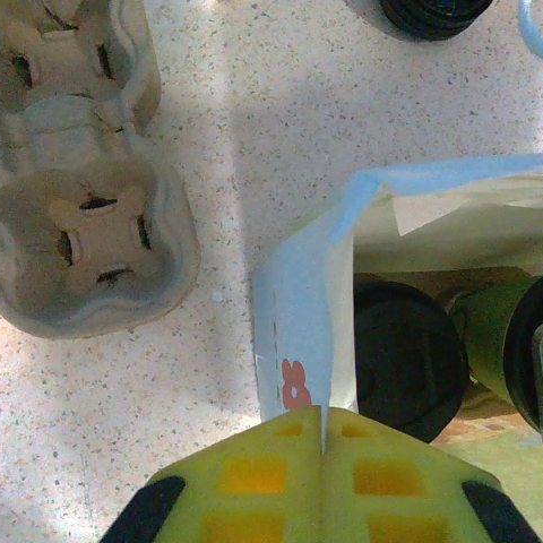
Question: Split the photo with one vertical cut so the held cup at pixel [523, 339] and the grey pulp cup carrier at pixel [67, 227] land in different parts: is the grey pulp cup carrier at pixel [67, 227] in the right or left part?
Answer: Left.

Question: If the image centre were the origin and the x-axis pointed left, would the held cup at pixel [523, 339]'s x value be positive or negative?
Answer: Negative.

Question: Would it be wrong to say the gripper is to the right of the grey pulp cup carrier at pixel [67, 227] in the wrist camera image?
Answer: No.

